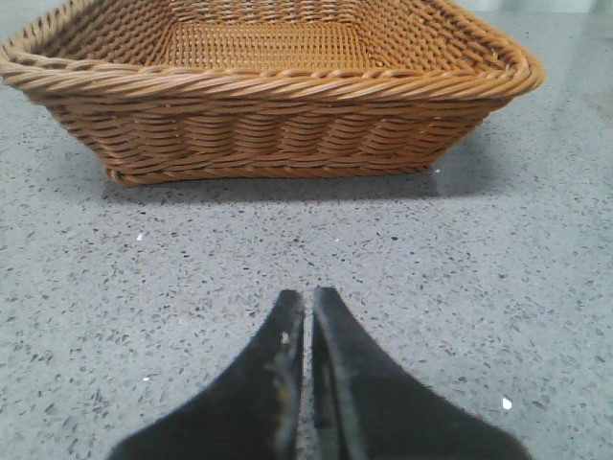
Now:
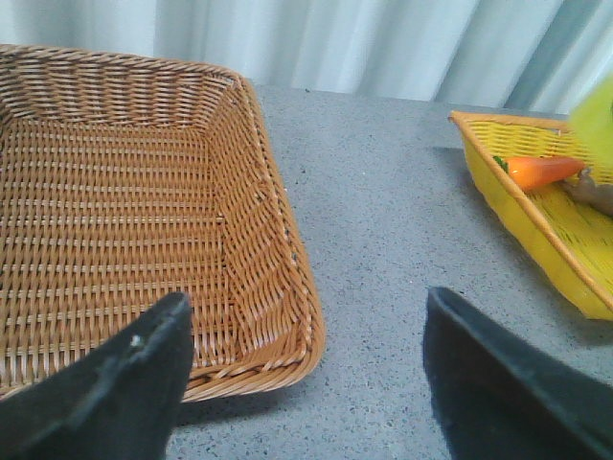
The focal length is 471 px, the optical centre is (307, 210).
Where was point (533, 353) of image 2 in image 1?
on the gripper
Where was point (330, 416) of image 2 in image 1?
[551, 205]
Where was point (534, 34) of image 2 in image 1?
out of view
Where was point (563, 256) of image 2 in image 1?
out of view
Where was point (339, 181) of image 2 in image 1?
hidden
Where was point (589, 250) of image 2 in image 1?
out of view
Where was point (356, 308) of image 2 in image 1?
[555, 135]
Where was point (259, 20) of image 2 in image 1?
out of view
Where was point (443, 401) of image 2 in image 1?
on the gripper
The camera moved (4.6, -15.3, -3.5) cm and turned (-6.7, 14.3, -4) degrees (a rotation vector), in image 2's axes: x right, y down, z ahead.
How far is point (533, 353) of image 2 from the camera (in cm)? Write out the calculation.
In image 1: it moves with the camera, so can't triangulate
Depth ~ 8.2 cm
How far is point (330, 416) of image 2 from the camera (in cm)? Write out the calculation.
In image 1: (551, 205)
Lens distortion: small
Without the rotation = (551, 205) rotated by (6.7, -14.3, 4) degrees = (419, 164)
Disparity in y = 164 - 416 = -252 px
Pixels from centre = 164 - 210 = -46 px
Depth = (focal length * move down - pixels from centre * move ahead) / disparity = (471 * (-15.3) - (-46) * (-3.5)) / (-252) = (-7206.3 - 161) / (-252) = -7367.3 / (-252) = 29.2 cm
